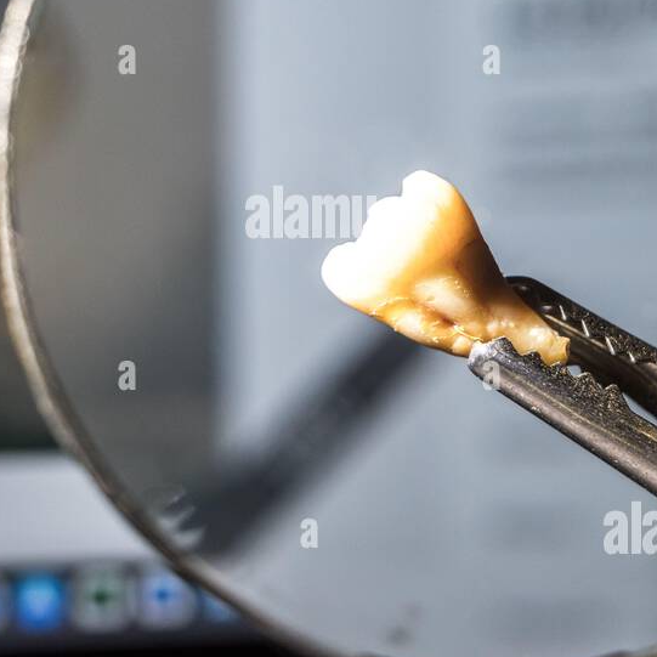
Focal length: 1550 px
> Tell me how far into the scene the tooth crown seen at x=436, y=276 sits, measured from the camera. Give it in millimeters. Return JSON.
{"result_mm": 96}
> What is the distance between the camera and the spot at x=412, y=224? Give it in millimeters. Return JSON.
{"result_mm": 97}
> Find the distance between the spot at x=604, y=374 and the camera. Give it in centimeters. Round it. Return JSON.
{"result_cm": 10}
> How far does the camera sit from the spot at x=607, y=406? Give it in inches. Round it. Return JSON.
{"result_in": 4}
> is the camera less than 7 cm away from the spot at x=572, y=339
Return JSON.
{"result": false}
